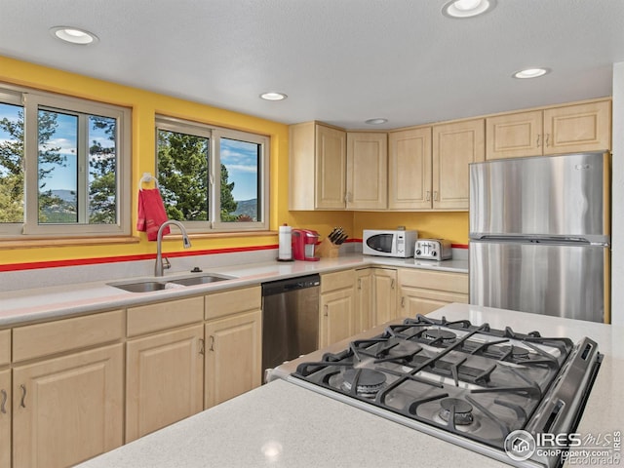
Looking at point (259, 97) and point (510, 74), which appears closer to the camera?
point (510, 74)

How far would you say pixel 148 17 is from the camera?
1.78 metres

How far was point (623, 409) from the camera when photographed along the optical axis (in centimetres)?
80

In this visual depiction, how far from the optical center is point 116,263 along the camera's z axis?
2666 mm

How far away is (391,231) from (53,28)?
292cm

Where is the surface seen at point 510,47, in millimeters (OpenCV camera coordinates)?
(981, -923, 2064)

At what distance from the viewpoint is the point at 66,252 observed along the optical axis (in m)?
2.45

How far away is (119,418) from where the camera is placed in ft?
6.74

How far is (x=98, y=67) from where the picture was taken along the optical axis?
236 centimetres

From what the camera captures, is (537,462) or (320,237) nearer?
(537,462)

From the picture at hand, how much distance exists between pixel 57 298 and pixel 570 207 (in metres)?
3.00

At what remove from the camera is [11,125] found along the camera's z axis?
2336 millimetres

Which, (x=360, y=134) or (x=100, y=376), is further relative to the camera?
(x=360, y=134)

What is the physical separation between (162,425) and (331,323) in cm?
148

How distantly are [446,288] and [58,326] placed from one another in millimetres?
2608

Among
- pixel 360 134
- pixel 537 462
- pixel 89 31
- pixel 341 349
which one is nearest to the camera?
pixel 537 462

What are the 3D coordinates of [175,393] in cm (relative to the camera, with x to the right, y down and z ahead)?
(-74, 87, 229)

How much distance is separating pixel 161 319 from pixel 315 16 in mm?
1643

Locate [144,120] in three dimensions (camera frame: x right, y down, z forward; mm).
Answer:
(-1121, -762, 2801)

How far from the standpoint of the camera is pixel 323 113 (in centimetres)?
341

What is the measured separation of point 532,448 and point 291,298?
2341mm

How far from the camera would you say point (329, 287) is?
10.6 ft

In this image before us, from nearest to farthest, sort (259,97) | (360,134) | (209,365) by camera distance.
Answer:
(209,365), (259,97), (360,134)
